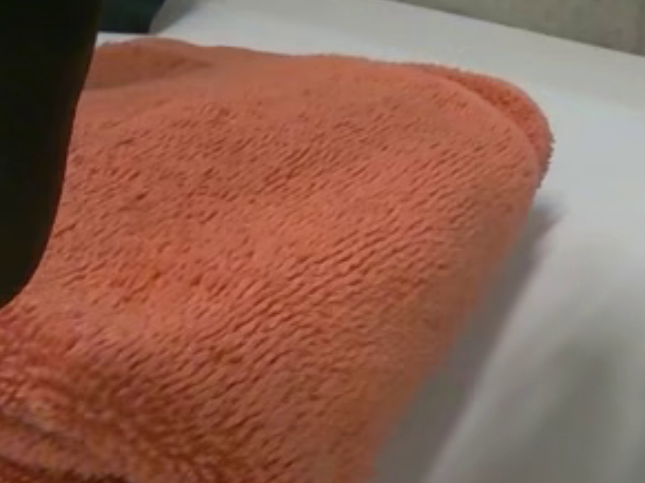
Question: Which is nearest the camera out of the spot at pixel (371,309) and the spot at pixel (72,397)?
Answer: The spot at pixel (72,397)

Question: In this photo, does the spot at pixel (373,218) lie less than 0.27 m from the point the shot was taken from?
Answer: Yes

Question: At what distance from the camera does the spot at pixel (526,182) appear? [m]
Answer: Approx. 0.254 m

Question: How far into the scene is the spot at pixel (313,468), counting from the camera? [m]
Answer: Approx. 0.147 m

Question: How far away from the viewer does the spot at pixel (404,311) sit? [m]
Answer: Approx. 0.179 m

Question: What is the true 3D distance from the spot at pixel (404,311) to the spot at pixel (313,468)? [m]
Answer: Approx. 0.044 m

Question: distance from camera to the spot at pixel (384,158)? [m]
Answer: Approx. 0.217 m

